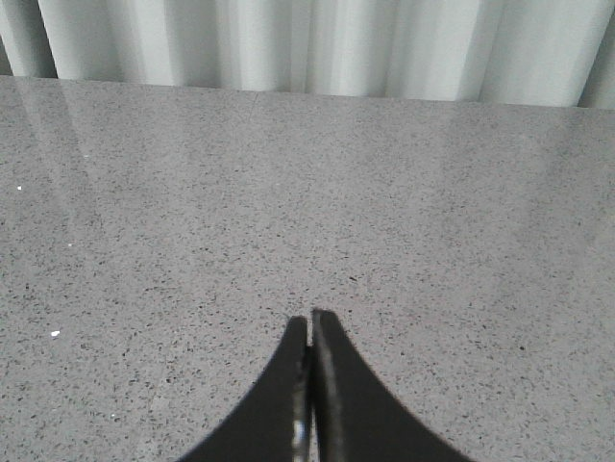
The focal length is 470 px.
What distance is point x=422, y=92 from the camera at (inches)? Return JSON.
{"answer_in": 26.4}

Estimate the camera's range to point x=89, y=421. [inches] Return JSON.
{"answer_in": 10.7}

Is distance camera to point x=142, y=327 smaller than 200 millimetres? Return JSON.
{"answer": false}

